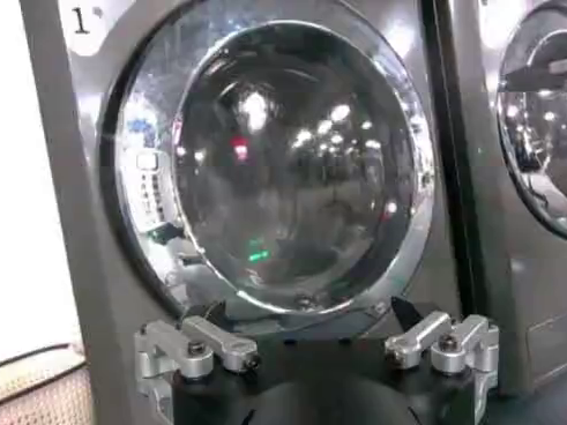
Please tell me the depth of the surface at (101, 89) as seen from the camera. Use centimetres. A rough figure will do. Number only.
46
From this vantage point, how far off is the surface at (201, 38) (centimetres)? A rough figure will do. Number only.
50
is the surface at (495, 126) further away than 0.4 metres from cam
Yes.
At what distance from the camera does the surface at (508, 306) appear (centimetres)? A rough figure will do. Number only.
78
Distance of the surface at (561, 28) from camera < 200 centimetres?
Yes.
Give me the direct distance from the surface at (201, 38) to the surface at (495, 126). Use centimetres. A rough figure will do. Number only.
63
